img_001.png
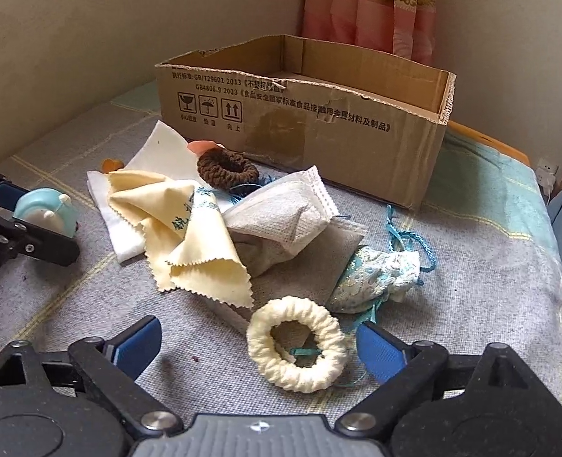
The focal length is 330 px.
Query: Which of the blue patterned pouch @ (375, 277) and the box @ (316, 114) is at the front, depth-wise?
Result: the blue patterned pouch
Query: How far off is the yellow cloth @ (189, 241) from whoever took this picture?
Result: 16.2 centimetres
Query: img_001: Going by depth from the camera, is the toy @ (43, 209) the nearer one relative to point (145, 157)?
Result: yes
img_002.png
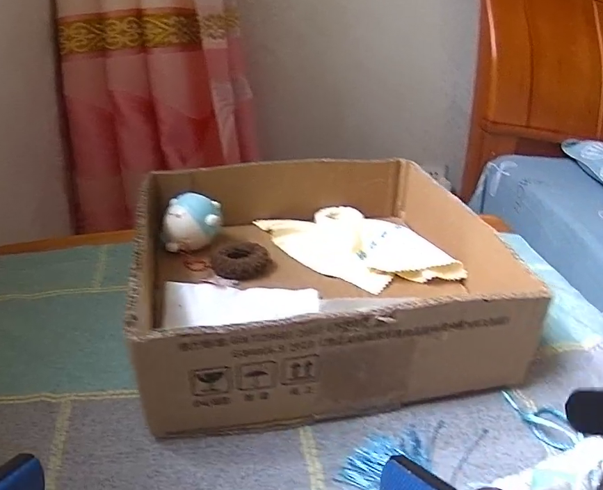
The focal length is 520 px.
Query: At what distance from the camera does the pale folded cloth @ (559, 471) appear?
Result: 24.3 centimetres
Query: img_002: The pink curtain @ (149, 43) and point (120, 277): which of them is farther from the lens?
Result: the pink curtain @ (149, 43)
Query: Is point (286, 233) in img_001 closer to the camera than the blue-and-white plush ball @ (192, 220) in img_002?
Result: yes
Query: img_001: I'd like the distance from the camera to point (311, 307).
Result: 14.9 centimetres
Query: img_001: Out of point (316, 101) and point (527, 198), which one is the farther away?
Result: point (527, 198)
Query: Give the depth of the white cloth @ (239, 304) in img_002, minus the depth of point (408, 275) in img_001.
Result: 18.7 centimetres
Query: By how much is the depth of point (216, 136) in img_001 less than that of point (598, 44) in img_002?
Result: 88.5 centimetres
